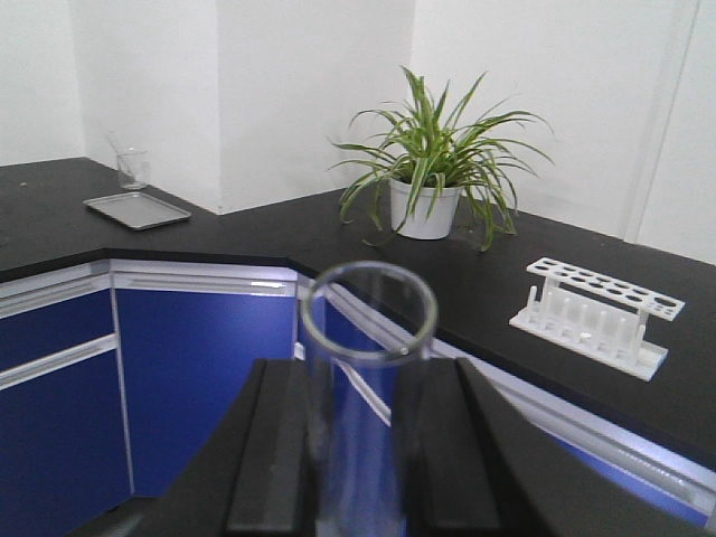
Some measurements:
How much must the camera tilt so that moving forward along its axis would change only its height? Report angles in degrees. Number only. 66
